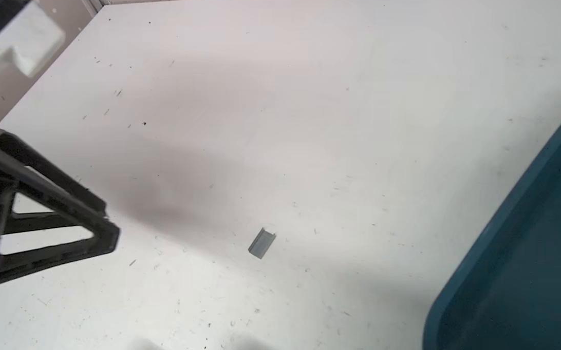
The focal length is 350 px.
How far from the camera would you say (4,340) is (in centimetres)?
29.1

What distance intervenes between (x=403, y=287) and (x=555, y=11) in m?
0.299

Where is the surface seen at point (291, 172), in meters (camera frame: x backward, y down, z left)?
(-0.339, -0.001, -0.008)

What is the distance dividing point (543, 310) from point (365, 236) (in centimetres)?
11.1

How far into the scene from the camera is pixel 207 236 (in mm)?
316

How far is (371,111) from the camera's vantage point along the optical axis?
0.362 m

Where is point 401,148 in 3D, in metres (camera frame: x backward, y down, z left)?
(-0.329, -0.020, -0.102)

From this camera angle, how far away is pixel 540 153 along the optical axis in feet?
0.728

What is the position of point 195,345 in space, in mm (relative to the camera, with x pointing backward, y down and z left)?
(-257, 127, 67)

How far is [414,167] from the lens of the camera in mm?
315

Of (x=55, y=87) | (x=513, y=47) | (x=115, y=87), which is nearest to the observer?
(x=513, y=47)

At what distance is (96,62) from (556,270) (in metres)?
0.630

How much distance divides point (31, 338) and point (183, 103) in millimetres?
302

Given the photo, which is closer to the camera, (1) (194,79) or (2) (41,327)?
(2) (41,327)

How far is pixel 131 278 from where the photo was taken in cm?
30.5

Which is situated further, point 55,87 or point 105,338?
point 55,87

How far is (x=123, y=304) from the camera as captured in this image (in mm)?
291

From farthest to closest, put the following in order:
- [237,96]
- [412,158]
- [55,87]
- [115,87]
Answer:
[55,87], [115,87], [237,96], [412,158]

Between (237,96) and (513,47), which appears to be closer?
(513,47)

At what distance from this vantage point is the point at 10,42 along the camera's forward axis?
0.534 feet

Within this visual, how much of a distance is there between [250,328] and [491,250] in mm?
162

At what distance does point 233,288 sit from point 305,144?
15.1 centimetres

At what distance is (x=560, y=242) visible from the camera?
253mm
